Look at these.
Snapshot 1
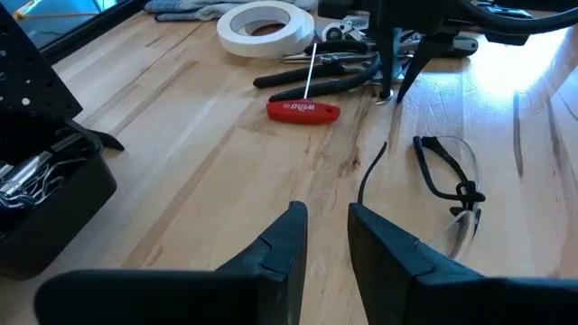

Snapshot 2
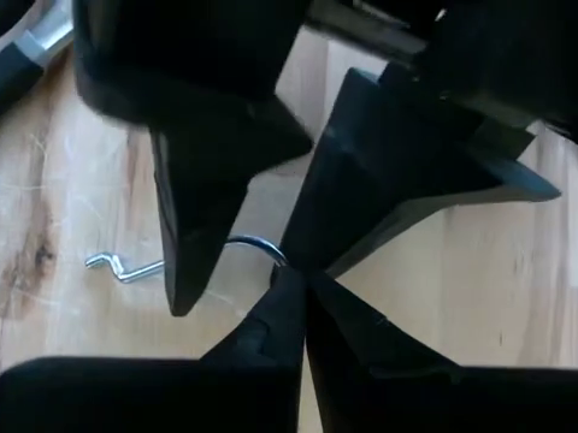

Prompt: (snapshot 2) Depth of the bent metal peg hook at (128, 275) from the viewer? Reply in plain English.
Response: The camera depth at the bent metal peg hook at (128, 275) is 5.0 inches.

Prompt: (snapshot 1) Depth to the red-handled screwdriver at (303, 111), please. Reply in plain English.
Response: Along the camera's viewing axis, the red-handled screwdriver at (303, 111) is 11.7 inches out.

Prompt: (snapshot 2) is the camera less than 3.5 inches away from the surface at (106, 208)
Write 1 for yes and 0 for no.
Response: 0

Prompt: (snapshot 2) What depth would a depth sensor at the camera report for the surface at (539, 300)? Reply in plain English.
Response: The estimated depth of the surface at (539, 300) from the camera is 5.4 inches.

